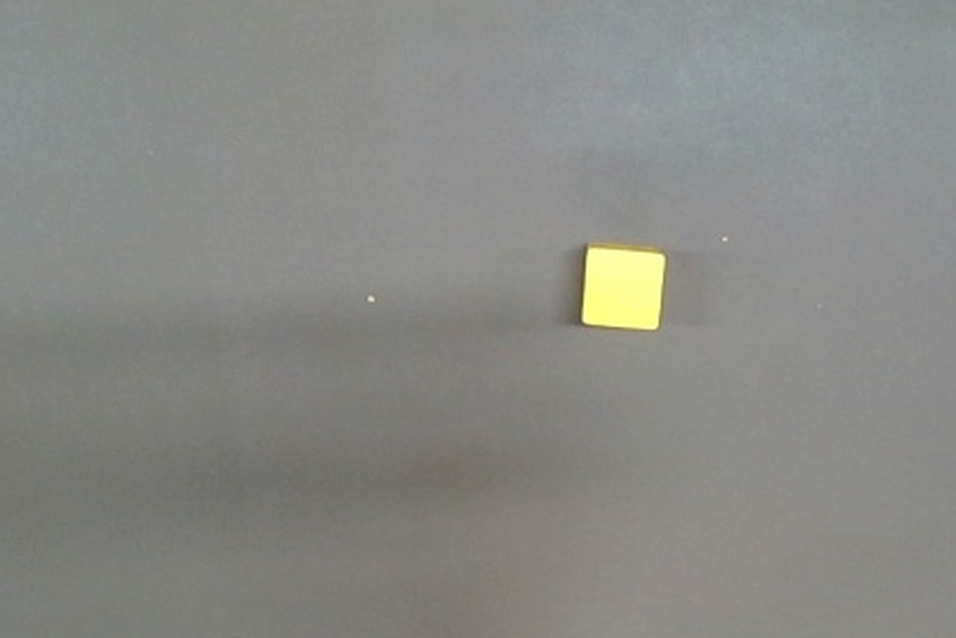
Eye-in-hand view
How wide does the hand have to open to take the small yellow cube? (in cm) 5.0 cm.
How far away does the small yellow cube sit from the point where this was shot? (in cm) 56.6 cm.
